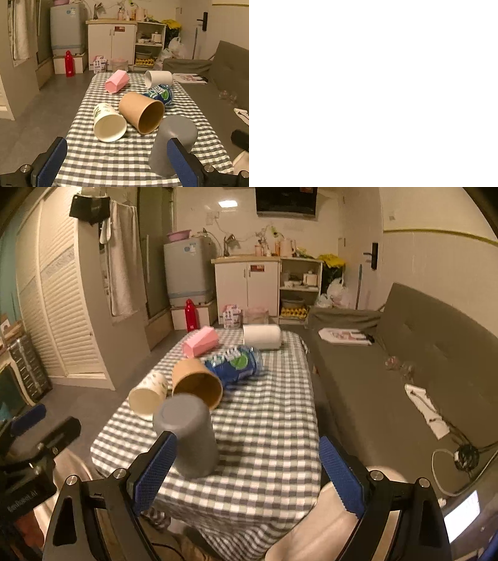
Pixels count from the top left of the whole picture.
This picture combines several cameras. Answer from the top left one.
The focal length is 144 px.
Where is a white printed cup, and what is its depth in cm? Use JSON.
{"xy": [108, 123], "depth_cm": 29.3}
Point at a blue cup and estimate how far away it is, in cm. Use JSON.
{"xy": [159, 93], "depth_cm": 37.9}
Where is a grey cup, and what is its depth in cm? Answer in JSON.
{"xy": [162, 155], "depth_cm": 21.1}
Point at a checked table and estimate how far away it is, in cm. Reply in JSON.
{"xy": [122, 164], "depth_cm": 25.2}
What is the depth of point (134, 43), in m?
2.006
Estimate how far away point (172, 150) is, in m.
0.101
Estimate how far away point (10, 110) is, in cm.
102.7
